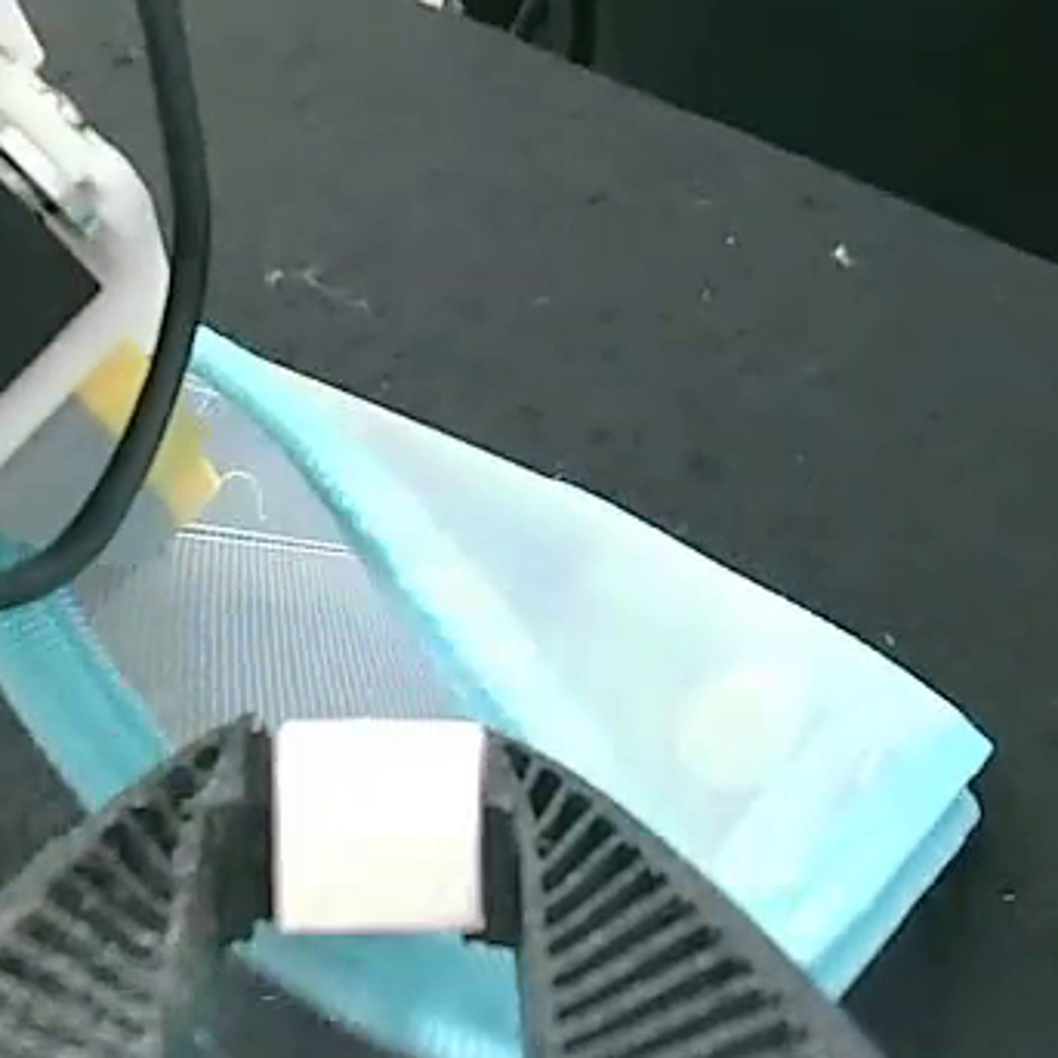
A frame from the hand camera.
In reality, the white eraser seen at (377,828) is 0.02 metres wide.
